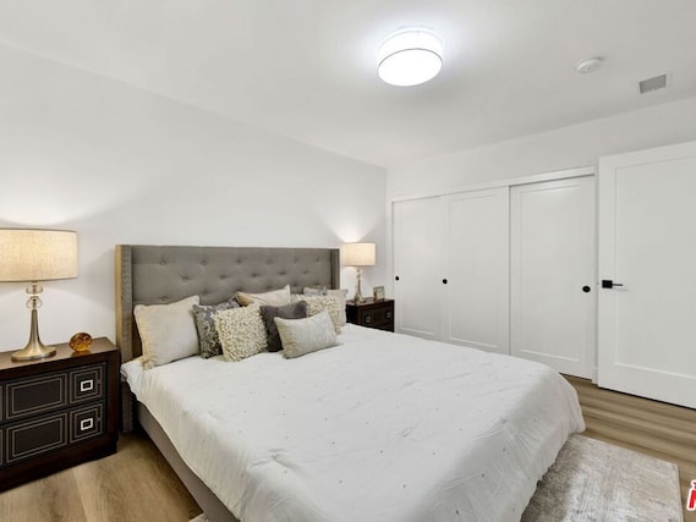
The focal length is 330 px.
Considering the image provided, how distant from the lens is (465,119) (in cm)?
298

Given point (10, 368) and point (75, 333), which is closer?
point (10, 368)

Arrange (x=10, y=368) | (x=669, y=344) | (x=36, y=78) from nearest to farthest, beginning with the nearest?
(x=10, y=368), (x=36, y=78), (x=669, y=344)

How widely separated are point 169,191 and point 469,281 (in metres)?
3.20

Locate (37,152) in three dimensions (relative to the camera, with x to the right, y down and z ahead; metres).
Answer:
(-1.93, -0.68, 2.11)

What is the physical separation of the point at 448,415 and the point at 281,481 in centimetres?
73

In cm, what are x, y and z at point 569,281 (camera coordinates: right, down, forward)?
(220, 21, 324)

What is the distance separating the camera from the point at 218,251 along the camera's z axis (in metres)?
2.80

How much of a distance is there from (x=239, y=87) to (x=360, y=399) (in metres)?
2.27

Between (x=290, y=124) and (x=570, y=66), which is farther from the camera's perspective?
(x=290, y=124)

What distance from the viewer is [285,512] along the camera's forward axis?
3.14ft

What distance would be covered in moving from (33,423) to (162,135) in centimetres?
202

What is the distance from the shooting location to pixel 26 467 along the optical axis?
1.81 m

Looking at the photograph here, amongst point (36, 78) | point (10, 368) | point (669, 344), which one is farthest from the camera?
point (669, 344)

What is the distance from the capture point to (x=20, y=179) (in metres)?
2.06

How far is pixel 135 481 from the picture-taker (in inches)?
72.4

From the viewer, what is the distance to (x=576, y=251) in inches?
126

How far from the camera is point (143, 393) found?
78.6 inches

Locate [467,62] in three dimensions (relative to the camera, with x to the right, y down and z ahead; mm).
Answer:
(764, -1257, 2094)

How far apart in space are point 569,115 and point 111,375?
159 inches

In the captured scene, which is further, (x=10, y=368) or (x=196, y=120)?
(x=196, y=120)

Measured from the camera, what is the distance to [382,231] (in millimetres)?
4596

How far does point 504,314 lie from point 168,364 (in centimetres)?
325
